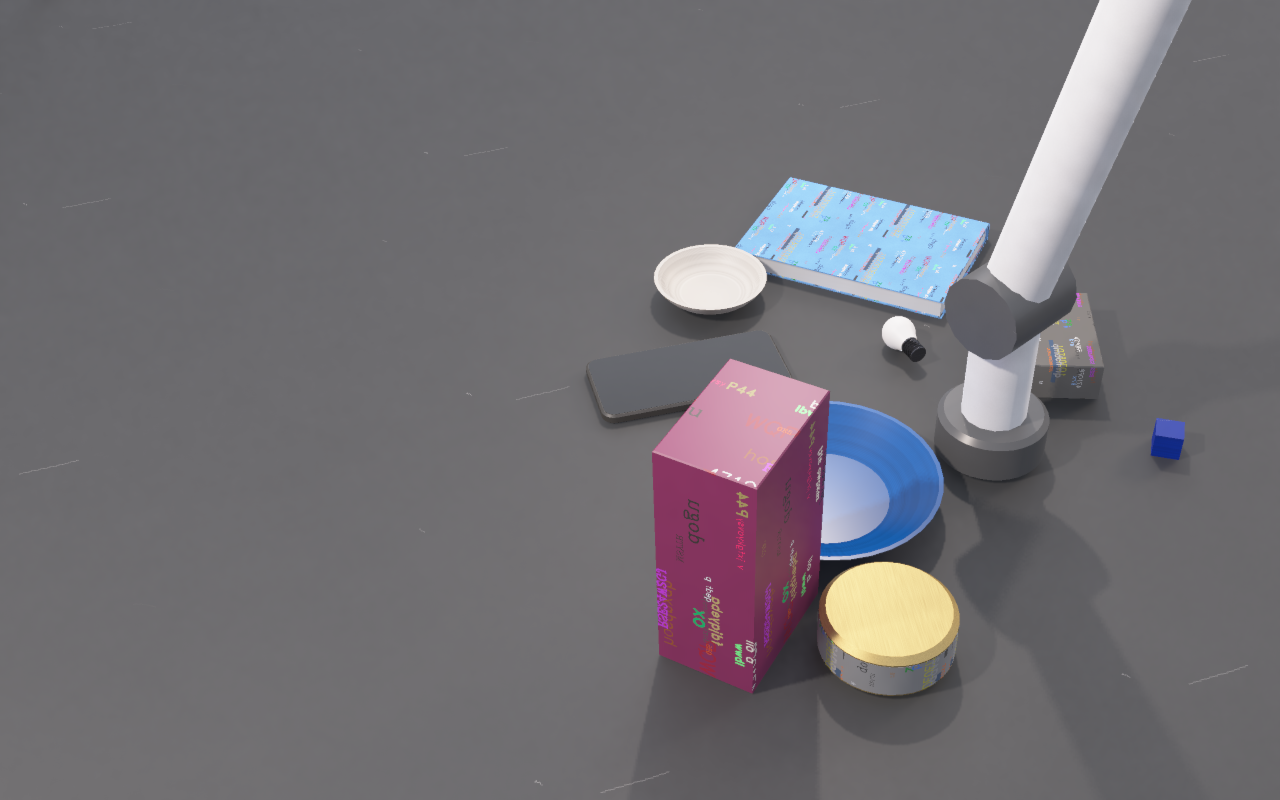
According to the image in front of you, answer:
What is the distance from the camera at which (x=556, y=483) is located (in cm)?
108.6

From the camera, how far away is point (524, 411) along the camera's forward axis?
3.765 feet

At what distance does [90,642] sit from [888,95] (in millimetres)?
896

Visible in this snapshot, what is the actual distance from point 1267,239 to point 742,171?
0.448 m

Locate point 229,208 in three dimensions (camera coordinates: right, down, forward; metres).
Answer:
(-0.364, -0.170, 1.374)

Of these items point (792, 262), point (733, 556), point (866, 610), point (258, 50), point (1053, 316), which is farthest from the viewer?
point (258, 50)

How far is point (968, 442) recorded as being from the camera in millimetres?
1058

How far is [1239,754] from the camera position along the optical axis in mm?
892

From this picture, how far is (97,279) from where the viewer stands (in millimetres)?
1296

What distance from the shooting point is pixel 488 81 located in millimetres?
1539

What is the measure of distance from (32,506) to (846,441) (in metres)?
0.574

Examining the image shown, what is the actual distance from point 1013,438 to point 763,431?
0.267 m

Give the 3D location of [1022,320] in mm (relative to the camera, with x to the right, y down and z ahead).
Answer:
(243, -50, 983)

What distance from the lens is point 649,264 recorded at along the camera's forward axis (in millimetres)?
1288

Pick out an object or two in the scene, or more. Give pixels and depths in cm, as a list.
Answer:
- cube (1167,438): 107.6 cm
- bulb (903,338): 117.0 cm

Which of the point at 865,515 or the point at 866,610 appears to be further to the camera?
the point at 865,515

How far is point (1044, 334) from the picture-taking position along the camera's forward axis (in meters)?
1.149

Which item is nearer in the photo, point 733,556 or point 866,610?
point 733,556
